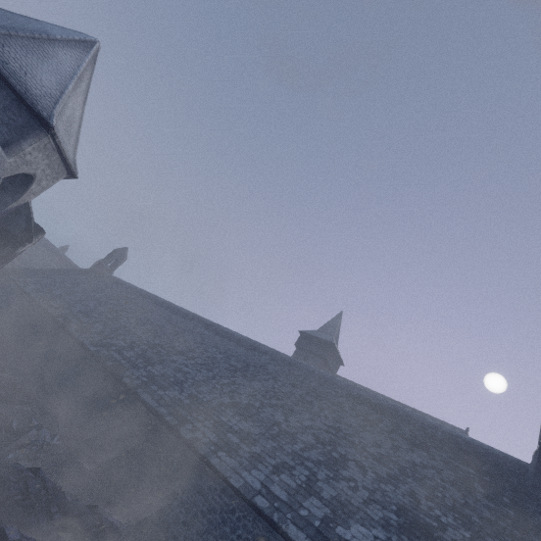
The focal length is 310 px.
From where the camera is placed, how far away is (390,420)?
46.1ft

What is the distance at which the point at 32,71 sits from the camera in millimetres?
9636

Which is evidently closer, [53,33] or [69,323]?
[53,33]

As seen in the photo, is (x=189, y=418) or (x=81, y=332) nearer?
(x=189, y=418)

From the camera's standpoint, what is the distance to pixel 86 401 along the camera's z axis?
14879 mm

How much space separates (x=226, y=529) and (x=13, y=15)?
17320mm

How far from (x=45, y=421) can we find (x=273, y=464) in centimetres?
959

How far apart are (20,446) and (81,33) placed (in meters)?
14.7

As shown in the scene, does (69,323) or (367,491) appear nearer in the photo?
(367,491)

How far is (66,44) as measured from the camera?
11005 mm

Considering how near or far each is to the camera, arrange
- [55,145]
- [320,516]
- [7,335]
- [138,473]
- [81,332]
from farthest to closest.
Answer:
[7,335]
[81,332]
[138,473]
[55,145]
[320,516]

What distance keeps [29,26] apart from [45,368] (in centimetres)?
1628

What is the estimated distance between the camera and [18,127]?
9296 millimetres

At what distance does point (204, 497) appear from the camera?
32.6 ft

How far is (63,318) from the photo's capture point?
21427mm

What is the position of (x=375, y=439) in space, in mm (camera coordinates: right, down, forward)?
(4139, 6601, 12523)

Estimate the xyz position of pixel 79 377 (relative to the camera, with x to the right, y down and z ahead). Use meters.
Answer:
(-9.60, 5.39, 16.24)

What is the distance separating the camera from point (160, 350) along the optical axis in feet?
60.3

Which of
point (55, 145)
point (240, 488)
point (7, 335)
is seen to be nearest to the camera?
point (240, 488)

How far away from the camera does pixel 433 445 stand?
497 inches

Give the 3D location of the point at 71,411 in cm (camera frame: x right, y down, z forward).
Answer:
(-914, 643, 1486)

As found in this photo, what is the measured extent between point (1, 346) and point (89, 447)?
9565 millimetres

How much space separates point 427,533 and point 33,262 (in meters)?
50.8
